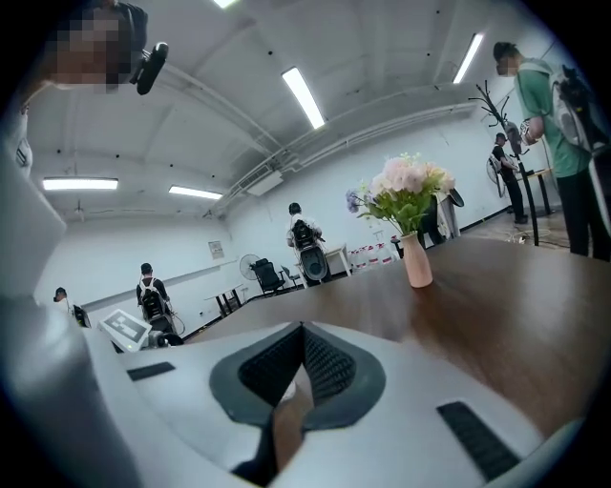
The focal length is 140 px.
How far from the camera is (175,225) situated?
9.419 ft

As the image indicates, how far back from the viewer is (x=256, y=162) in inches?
119.79

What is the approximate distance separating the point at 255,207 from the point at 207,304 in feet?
9.597

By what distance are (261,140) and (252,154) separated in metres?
0.393

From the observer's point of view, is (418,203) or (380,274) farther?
(380,274)

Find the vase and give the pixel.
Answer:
(417, 260)

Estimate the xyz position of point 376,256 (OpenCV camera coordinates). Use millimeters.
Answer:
(1346, 141, 2585)

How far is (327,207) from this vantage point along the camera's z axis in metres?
3.219

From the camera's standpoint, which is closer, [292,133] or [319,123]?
[319,123]

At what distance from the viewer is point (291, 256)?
3.703 m

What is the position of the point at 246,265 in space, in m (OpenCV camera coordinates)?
(-1.687, 0.458, 3.949)

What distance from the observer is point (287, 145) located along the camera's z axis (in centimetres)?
235.0

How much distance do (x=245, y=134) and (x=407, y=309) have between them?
3088 millimetres

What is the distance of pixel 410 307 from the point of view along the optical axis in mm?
238

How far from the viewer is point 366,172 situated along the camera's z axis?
2812 mm

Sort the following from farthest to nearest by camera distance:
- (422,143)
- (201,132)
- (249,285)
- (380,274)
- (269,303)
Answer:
1. (249,285)
2. (422,143)
3. (201,132)
4. (269,303)
5. (380,274)

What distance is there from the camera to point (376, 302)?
1.047 ft

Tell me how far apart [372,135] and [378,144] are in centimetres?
33.4
